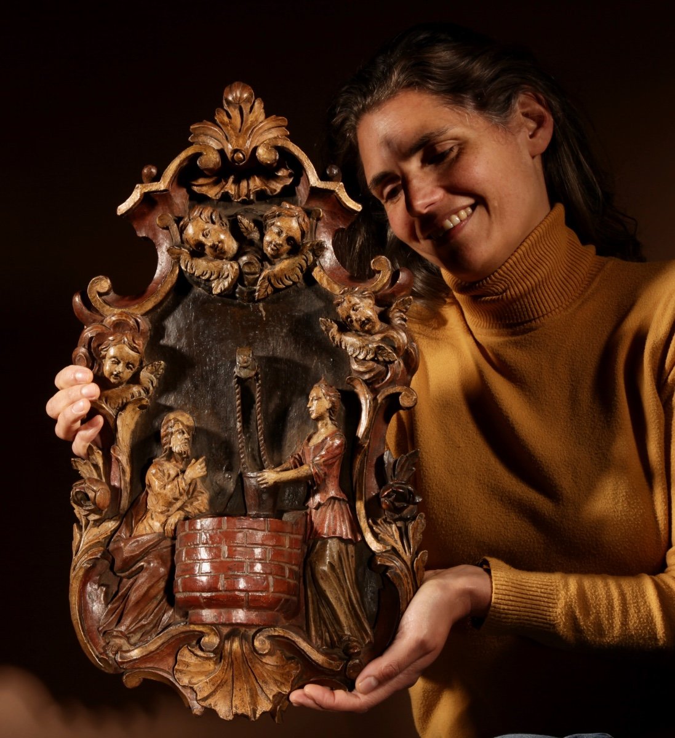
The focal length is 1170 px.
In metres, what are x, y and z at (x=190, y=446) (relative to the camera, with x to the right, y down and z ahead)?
(-0.14, 0.07, 1.09)

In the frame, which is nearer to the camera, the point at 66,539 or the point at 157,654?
the point at 157,654

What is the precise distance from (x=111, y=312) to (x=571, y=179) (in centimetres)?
56

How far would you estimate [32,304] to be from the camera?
1.54m

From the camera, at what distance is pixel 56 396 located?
108 centimetres

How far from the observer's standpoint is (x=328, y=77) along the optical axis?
5.21 feet

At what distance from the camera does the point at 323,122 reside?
54.9 inches

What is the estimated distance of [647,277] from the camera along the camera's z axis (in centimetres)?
127

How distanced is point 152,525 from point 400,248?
522mm

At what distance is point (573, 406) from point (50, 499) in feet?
2.19

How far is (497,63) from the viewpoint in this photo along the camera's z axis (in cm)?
127

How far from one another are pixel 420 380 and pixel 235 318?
289 millimetres

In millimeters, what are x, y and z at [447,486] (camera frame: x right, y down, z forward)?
(119, 128, 1272)

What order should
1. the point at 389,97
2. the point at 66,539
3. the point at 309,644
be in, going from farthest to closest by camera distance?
the point at 66,539
the point at 389,97
the point at 309,644

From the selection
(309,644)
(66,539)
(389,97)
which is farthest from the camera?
(66,539)

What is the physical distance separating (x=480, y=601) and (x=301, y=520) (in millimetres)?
190

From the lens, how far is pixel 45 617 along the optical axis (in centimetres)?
145

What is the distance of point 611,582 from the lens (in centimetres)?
111

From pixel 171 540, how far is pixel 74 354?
7.6 inches

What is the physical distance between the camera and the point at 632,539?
119 cm

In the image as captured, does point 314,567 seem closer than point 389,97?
Yes

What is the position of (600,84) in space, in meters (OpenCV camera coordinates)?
(0.35, -0.38, 1.57)
